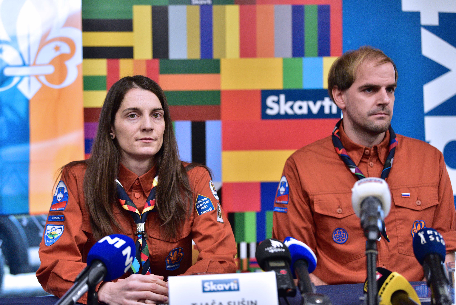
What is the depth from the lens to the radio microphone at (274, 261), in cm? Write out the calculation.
Edges: (267, 238), (286, 296)
Real span across the line of sight ≈ 13.3 cm
Span in the image = √((286 − 267)² + (296 − 238)²) = 61 px
Focal length ≈ 950 px
Distance from the camera = focal length × real span ÷ span in the image = 950 × 13.3 ÷ 61 = 207.1 cm
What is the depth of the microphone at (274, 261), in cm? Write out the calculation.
Edges: (270, 238), (279, 296)
Real span across the line of sight ≈ 12.9 cm
Span in the image = √((279 − 270)² + (296 − 238)²) = 59 px
Distance from the camera = focal length × real span ÷ span in the image = 950 × 12.9 ÷ 59 = 207.7 cm
